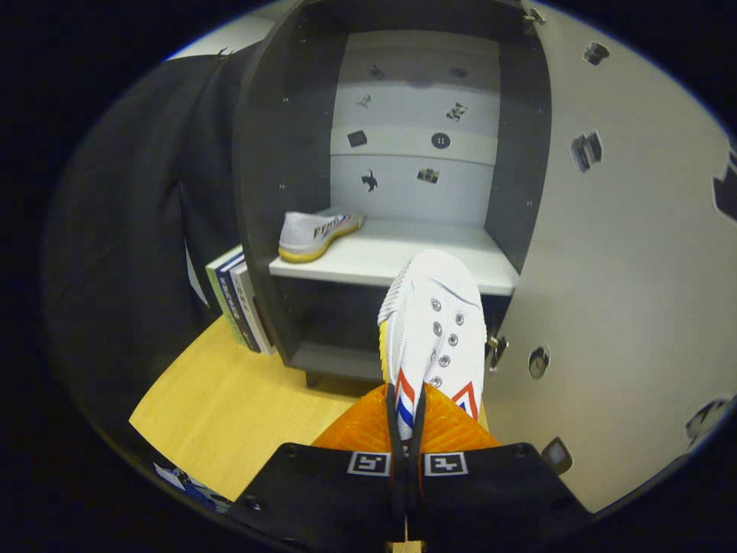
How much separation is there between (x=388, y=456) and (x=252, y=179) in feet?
1.104

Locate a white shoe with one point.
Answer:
(435, 322)

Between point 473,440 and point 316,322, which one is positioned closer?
point 473,440

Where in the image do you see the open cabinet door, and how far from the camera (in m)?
[626,269], 0.109 m

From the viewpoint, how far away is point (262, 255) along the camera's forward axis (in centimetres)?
33.0

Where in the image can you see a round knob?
(538, 361)

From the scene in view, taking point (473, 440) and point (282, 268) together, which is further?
point (282, 268)

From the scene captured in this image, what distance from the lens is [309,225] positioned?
343 millimetres

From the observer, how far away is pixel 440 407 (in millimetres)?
103

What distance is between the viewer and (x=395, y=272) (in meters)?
0.323

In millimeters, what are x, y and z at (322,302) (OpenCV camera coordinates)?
(-106, 65, 558)

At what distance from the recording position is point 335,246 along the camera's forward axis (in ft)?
1.308

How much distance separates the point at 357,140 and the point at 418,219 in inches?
9.42

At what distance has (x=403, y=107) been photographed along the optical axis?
0.399 metres

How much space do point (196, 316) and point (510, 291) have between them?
1.054 metres

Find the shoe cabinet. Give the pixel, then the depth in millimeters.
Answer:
(282, 153), 321 millimeters

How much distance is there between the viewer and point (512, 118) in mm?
297

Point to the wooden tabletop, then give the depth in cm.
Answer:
(234,408), 40.4 cm

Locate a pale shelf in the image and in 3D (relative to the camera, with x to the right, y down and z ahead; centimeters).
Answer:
(494, 269), at (18.1, -1.4, 33.1)

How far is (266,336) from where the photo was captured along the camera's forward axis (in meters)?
0.549

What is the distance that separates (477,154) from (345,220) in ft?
1.005

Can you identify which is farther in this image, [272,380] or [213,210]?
[213,210]

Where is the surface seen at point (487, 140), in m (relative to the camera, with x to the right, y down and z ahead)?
(0.223, -0.323, 0.396)
